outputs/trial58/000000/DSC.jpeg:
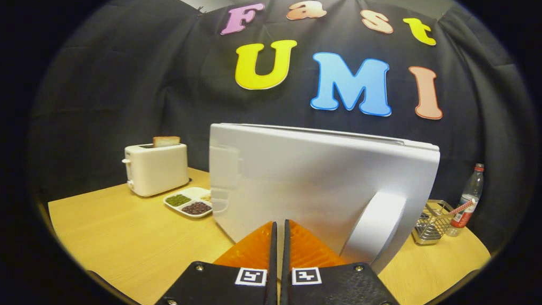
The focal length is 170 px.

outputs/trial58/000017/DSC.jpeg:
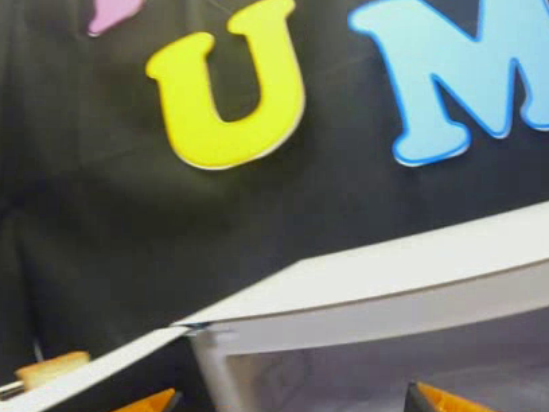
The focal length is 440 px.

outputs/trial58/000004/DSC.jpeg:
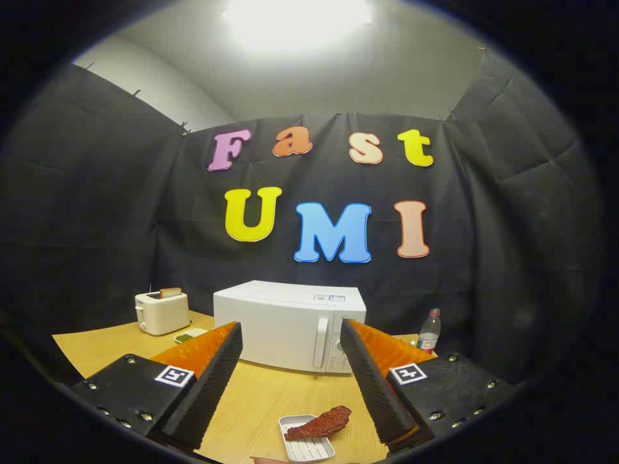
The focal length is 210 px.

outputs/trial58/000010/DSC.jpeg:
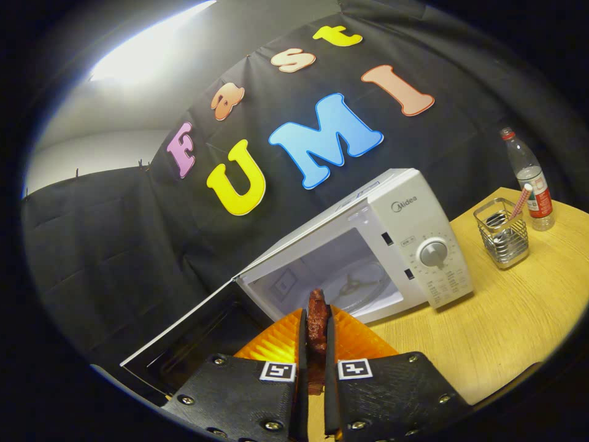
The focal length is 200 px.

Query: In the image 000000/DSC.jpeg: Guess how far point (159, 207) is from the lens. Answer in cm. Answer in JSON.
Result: {"answer_cm": 37}
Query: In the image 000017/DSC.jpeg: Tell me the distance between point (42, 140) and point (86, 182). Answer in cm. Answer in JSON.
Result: {"answer_cm": 19}
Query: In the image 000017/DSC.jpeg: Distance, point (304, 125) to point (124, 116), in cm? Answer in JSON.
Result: {"answer_cm": 38}
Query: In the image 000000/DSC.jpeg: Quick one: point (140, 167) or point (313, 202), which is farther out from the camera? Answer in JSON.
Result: {"answer": "point (140, 167)"}
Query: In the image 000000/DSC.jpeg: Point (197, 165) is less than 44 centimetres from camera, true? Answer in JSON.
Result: {"answer": false}
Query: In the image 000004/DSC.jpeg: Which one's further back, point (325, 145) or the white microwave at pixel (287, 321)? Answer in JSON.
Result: {"answer": "point (325, 145)"}
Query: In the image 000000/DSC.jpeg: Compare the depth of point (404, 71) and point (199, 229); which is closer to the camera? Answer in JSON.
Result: {"answer": "point (199, 229)"}
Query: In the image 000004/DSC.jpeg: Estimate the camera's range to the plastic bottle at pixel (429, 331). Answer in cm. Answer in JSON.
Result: {"answer_cm": 44}
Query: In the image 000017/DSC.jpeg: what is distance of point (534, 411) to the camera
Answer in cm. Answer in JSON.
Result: {"answer_cm": 31}
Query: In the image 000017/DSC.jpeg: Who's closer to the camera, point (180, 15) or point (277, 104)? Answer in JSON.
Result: {"answer": "point (277, 104)"}
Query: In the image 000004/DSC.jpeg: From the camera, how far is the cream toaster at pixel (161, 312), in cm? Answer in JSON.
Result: {"answer_cm": 55}
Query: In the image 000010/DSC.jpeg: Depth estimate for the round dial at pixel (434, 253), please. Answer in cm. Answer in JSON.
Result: {"answer_cm": 21}
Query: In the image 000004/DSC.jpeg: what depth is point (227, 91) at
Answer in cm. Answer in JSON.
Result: {"answer_cm": 197}
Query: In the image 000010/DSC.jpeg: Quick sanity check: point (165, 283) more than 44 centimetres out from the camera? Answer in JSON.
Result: {"answer": true}
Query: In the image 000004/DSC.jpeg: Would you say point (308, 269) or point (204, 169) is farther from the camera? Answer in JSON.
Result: {"answer": "point (204, 169)"}
